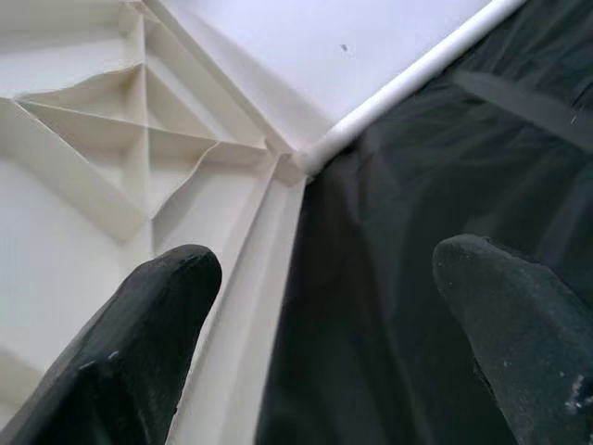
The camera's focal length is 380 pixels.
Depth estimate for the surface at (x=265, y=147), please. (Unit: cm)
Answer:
About 48.3 cm from the camera.
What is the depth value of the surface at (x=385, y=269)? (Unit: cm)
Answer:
Roughly 24.7 cm.
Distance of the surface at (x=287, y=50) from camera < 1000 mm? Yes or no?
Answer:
Yes
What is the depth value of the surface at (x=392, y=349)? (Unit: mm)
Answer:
It's about 191 mm away.
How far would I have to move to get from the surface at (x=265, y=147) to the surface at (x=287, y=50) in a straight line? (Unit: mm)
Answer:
That's roughly 166 mm.
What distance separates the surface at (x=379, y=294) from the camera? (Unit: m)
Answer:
Somewhere near 0.231 m.
